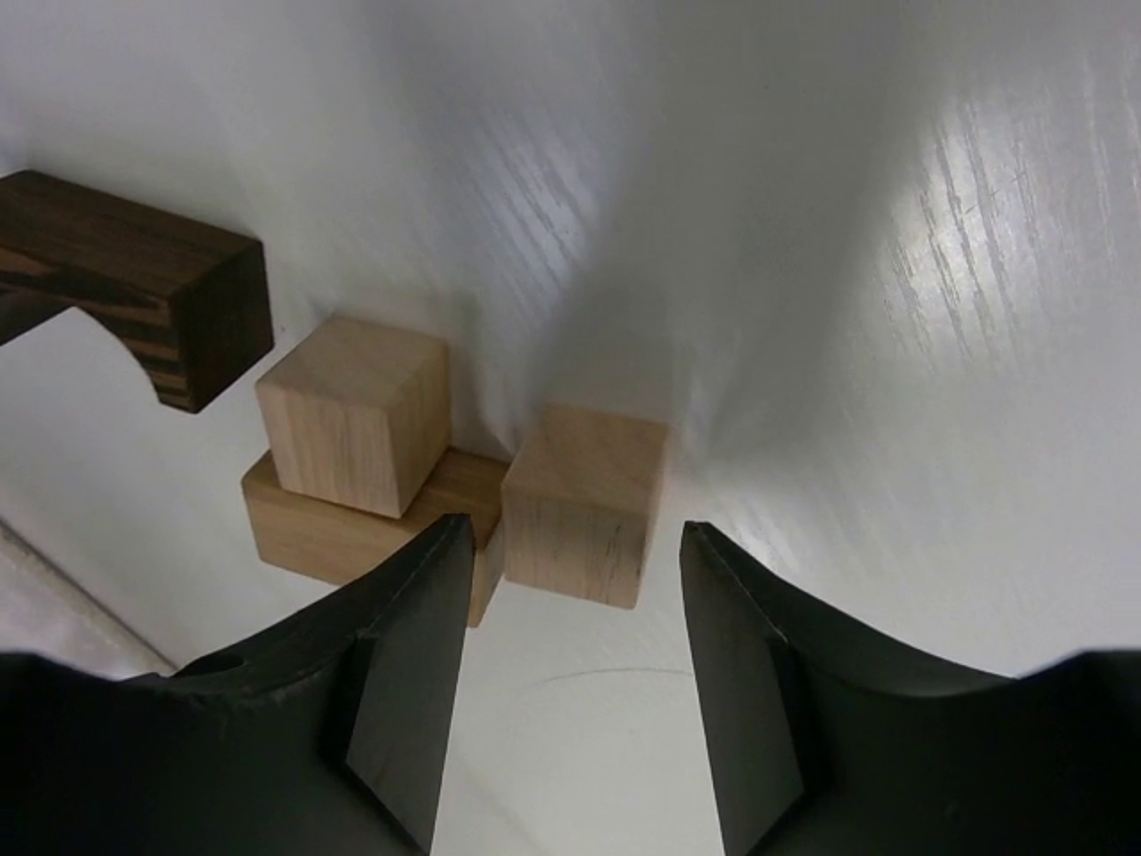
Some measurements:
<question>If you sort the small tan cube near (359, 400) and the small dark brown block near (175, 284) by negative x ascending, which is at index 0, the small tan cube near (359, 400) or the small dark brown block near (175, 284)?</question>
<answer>the small tan cube</answer>
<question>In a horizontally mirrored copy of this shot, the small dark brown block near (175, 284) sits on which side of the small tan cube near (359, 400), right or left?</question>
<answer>right</answer>
